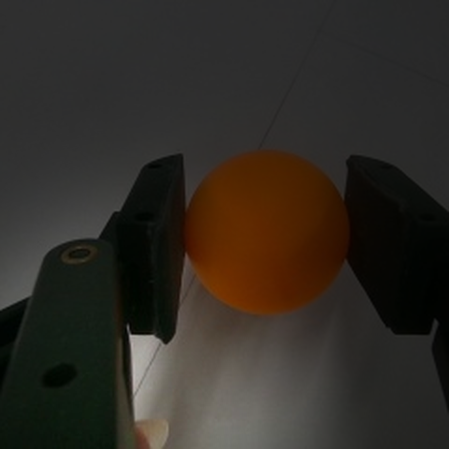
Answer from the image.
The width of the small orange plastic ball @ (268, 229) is forty millimetres.
